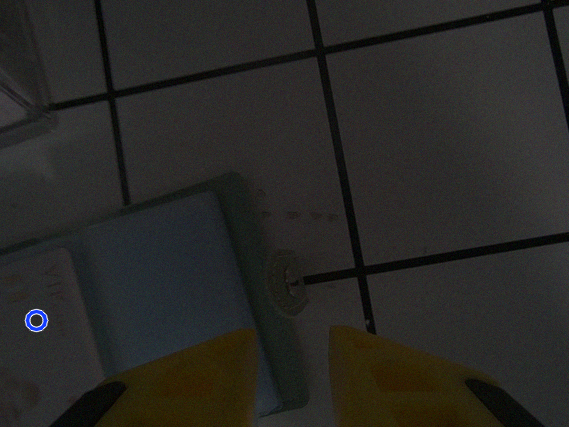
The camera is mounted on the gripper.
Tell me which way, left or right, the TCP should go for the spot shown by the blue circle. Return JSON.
{"value": "left"}
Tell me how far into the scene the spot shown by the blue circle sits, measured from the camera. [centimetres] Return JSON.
{"value_cm": 15.2}
